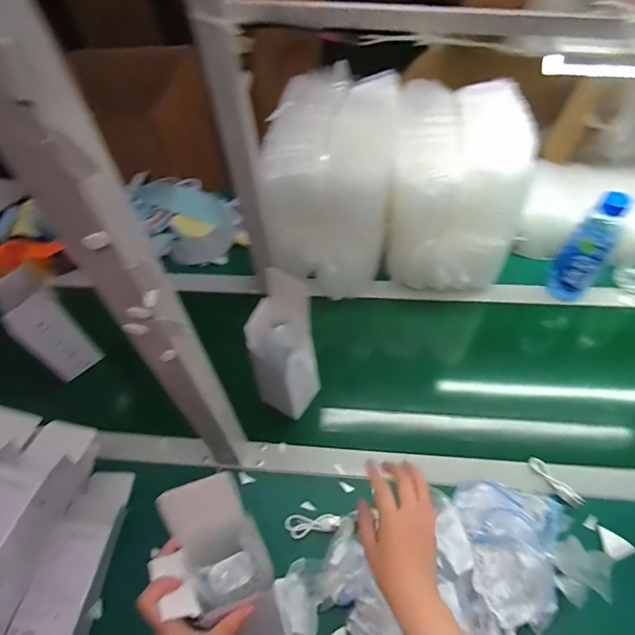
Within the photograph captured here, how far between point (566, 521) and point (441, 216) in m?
0.470

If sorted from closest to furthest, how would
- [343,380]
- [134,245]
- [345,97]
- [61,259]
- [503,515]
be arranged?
[134,245]
[503,515]
[345,97]
[61,259]
[343,380]

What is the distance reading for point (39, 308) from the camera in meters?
0.638

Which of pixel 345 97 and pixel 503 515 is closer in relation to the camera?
pixel 503 515

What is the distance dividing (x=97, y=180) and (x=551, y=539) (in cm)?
62.7

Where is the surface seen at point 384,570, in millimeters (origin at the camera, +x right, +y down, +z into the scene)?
(64, 242, 408)

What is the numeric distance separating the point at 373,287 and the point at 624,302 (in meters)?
0.456

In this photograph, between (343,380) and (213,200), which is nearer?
(213,200)

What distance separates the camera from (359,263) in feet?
2.665

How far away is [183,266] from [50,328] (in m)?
0.284

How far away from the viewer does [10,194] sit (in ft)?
3.289

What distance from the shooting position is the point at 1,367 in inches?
48.52

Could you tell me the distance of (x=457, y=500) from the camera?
1.918 feet

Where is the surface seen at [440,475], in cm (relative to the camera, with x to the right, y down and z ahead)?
(18.2, 23.3, 63.1)

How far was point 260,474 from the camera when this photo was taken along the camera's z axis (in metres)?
0.649

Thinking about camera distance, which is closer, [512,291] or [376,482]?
[376,482]

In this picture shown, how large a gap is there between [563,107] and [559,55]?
998mm

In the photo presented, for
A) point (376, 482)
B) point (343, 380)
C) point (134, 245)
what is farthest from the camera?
point (343, 380)

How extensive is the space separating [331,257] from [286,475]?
15.33 inches

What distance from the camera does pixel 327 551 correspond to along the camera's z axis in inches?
22.21

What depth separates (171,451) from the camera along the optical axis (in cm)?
66.5

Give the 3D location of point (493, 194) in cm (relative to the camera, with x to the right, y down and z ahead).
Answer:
(27.7, -19.4, 67.1)

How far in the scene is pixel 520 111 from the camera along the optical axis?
0.741 m
